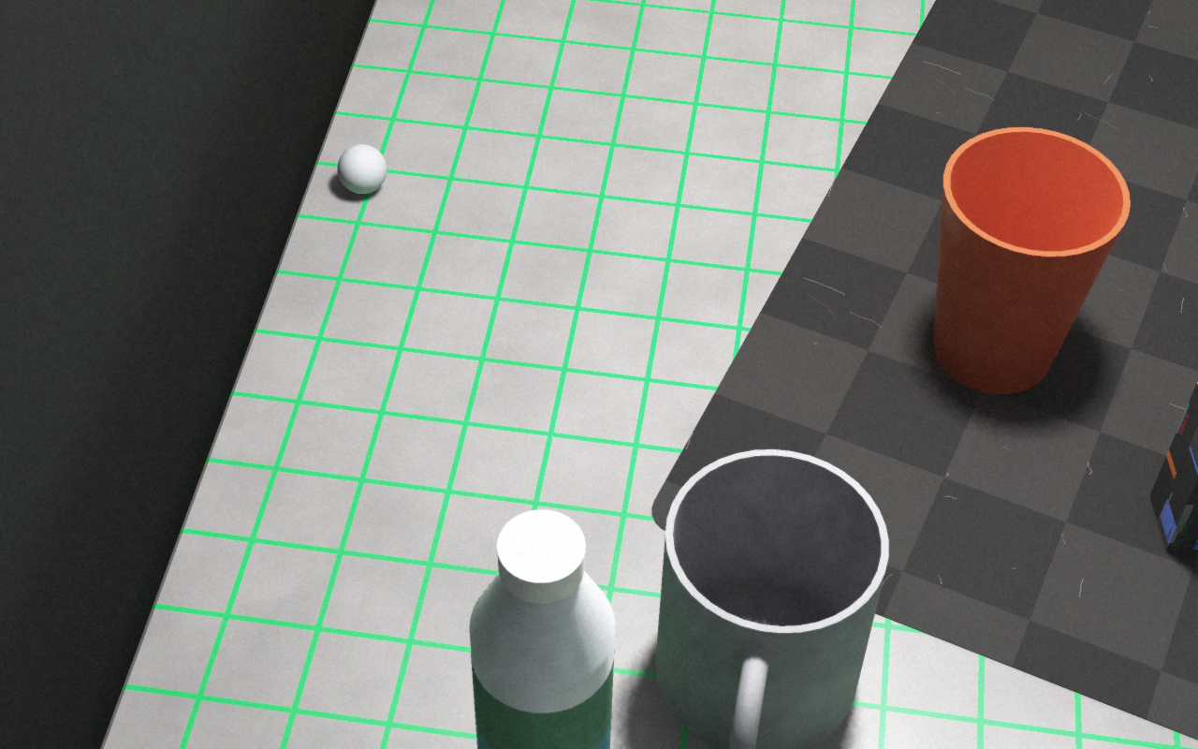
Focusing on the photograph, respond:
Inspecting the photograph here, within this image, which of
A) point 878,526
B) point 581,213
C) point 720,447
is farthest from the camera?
point 581,213

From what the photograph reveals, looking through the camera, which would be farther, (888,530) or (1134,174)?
(1134,174)

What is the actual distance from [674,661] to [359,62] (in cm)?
45.0

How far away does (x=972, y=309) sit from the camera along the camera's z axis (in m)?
0.839

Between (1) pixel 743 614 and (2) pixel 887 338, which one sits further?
(2) pixel 887 338

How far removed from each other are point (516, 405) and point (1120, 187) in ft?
0.976

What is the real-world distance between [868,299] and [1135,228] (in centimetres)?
15.6

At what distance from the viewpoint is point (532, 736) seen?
66.7cm

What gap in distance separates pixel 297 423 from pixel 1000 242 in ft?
1.104

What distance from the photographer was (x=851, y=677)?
0.736 metres

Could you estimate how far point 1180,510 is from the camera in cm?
80.4

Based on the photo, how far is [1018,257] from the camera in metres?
0.795

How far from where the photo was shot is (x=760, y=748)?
74.8 centimetres

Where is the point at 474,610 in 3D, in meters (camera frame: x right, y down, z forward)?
(-0.045, 0.086, 0.658)

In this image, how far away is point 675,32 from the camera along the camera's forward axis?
1.057m

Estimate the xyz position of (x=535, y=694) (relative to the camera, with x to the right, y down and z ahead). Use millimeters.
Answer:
(-22, 113, 644)

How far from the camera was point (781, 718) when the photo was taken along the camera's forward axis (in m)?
0.730
